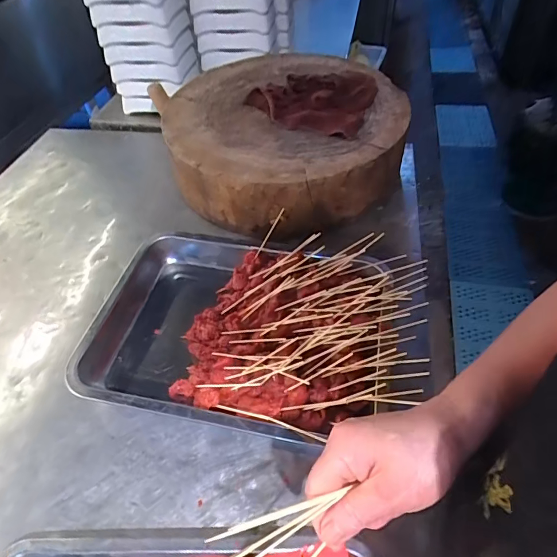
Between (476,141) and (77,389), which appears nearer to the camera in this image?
(77,389)

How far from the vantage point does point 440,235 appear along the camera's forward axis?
1589 mm

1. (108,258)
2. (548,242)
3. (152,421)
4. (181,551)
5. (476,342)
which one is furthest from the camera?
(548,242)

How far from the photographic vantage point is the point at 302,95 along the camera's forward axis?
2.139 feet

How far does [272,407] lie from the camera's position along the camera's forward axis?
42.3 cm

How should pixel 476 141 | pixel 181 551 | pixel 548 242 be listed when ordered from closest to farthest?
pixel 181 551, pixel 548 242, pixel 476 141

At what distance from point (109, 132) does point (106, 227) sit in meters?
0.31

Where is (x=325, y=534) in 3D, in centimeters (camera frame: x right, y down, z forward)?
(3.1, 16.7, 26.8)

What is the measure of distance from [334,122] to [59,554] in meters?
0.61

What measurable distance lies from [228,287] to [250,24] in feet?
1.75

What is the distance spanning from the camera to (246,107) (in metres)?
0.68

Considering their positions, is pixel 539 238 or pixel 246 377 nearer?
pixel 246 377

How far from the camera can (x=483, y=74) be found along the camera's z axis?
7.281 feet

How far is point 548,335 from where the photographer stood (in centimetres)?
29.5

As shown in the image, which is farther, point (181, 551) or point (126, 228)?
point (126, 228)

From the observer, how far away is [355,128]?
0.62 metres

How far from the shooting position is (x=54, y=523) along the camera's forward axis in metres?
0.39

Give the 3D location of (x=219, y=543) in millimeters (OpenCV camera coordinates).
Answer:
(-52, 234, 361)

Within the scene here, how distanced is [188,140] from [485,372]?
0.52 metres

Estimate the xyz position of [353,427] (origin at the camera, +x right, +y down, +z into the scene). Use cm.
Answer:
(5.0, 9.8, 27.1)

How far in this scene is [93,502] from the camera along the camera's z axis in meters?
0.41

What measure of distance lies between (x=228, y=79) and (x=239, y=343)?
20.71 inches

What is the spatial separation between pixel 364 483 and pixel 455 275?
1371mm
